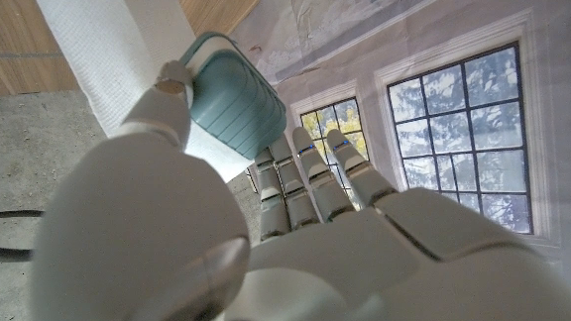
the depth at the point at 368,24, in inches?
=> 16.8
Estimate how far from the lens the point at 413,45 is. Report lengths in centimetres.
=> 38.6
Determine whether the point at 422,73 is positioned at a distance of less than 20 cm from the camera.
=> nope
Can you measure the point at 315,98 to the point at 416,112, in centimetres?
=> 21.9
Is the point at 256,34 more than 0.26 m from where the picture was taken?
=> yep
